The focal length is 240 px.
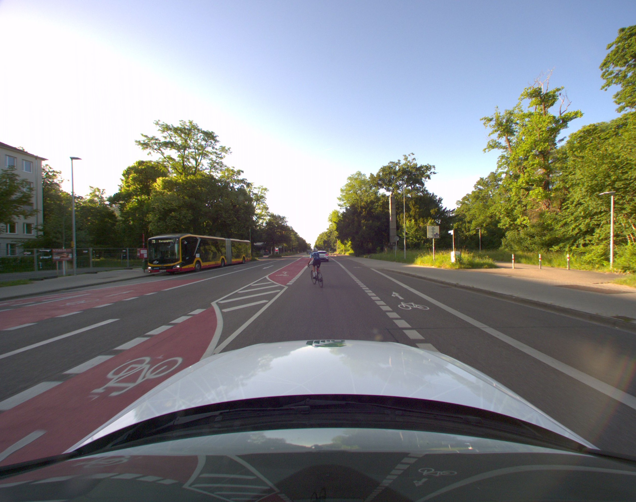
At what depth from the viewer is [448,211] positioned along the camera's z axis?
4399 cm

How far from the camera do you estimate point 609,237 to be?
16457mm

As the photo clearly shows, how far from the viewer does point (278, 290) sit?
9.31 metres

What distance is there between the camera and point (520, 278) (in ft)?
36.3

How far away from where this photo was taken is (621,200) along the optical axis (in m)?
14.8

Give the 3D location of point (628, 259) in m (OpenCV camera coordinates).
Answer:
(18.17, 0.59, 14.16)

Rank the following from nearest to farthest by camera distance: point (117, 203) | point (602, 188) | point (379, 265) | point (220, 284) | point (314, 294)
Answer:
point (314, 294)
point (220, 284)
point (602, 188)
point (379, 265)
point (117, 203)

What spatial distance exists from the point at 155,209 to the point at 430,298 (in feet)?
127

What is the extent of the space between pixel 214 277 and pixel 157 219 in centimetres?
2372

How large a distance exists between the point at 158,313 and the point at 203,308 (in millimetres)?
1006

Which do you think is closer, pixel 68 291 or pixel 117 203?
pixel 68 291

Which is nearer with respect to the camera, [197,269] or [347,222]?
[197,269]

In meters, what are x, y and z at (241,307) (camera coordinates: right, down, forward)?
(-2.22, 1.56, 6.55)

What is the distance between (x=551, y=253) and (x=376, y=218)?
98.8 feet

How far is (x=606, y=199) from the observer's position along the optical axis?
51.0 feet

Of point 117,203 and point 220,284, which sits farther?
point 117,203

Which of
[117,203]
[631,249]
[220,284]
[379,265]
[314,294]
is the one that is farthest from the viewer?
[117,203]

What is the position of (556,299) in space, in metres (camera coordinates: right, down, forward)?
(6.60, 1.38, 6.71)

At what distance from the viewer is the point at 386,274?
1569 centimetres

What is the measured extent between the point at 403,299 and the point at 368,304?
1.37 m

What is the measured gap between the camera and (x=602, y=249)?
16237mm

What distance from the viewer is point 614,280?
9.45 metres

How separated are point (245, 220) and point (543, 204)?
41558mm
